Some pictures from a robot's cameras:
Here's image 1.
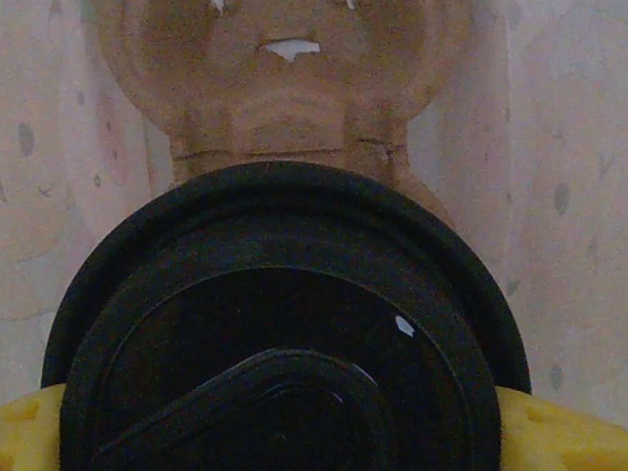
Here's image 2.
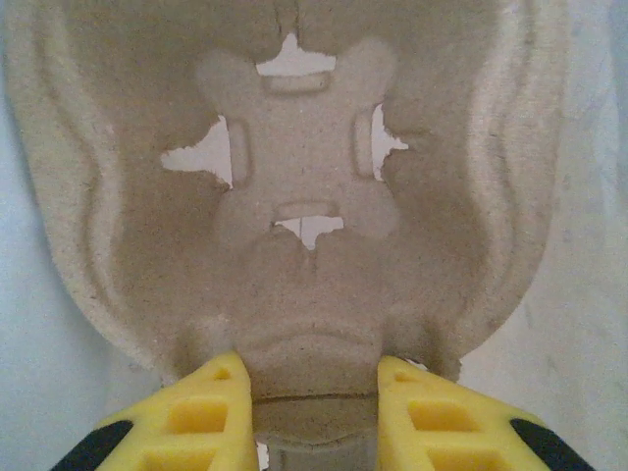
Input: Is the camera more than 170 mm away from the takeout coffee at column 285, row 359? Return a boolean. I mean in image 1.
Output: False
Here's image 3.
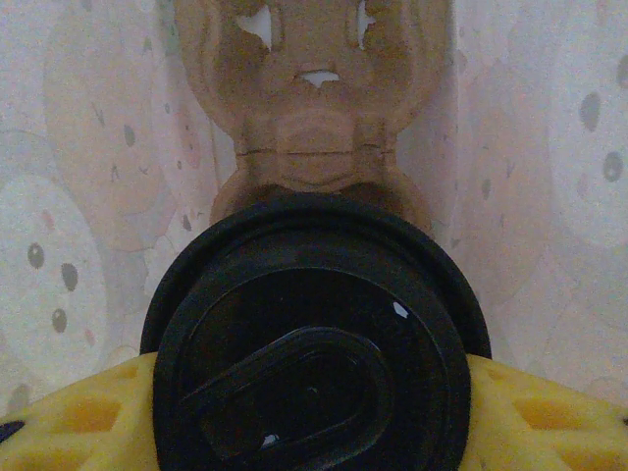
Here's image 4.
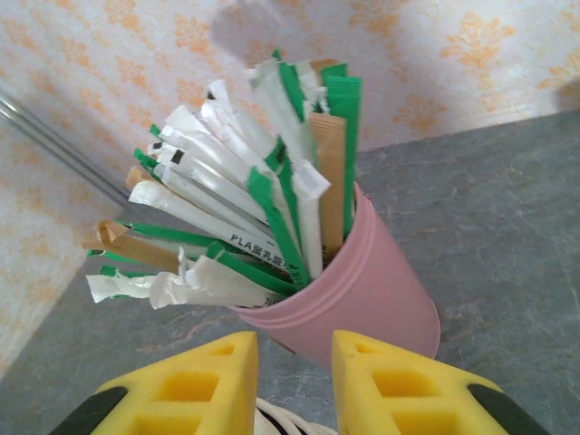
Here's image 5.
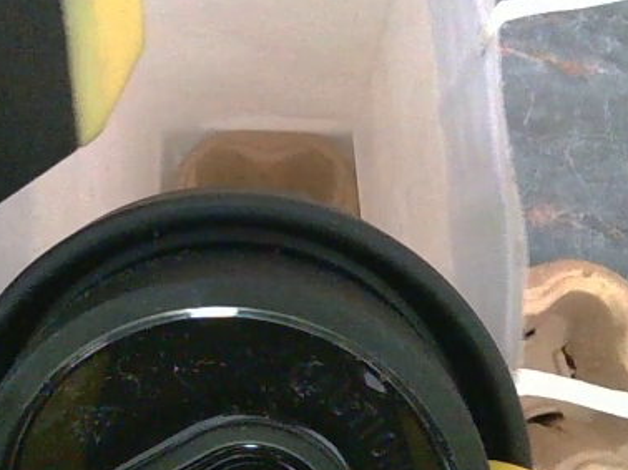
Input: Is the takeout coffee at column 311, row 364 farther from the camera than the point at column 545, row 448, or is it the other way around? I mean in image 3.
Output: The takeout coffee at column 311, row 364.
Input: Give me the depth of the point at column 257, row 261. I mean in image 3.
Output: Approx. 81 mm.
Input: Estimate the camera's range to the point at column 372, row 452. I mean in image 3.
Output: Approx. 80 mm.
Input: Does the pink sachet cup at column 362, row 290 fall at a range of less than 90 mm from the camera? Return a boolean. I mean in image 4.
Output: False
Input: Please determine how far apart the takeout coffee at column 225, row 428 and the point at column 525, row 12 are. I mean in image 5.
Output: Approx. 426 mm.
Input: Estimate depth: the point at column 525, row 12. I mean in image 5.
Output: Approx. 444 mm.
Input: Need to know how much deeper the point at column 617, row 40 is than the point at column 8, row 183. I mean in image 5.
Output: Approx. 351 mm.
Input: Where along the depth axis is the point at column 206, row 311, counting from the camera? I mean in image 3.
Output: Approx. 80 mm.
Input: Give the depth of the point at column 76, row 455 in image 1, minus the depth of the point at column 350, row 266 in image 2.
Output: -29 mm.
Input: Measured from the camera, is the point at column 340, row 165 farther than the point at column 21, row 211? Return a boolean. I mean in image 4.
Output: False
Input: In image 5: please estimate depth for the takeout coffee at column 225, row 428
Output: Approx. 84 mm.
